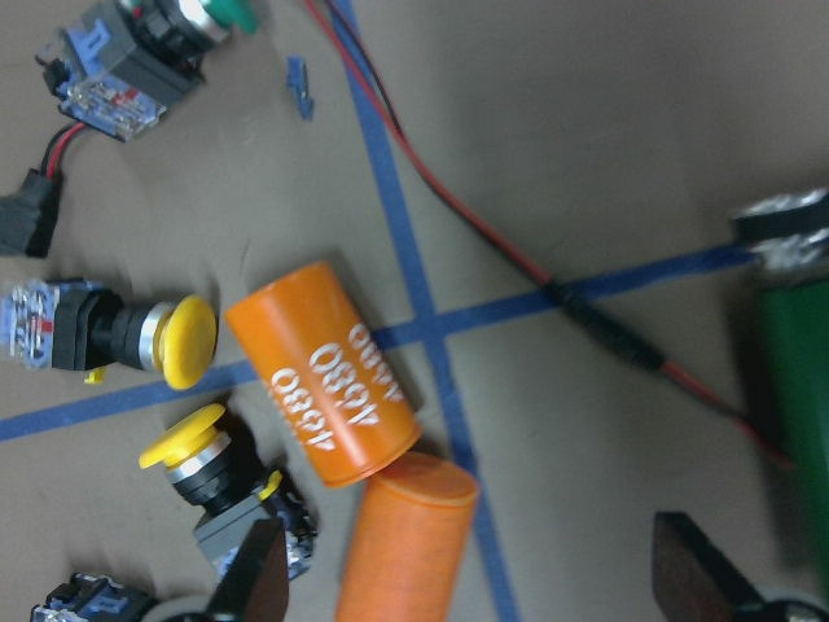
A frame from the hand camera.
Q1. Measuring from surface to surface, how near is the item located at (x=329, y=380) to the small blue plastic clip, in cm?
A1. 6.3

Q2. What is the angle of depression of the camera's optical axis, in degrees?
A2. 84

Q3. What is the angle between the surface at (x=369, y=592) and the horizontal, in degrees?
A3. 25

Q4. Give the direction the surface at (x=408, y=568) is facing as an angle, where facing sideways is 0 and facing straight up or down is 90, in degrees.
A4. 88

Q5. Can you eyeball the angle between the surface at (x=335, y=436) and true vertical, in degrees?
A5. 85

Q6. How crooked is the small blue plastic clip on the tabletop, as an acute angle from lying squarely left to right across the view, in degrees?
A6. 78

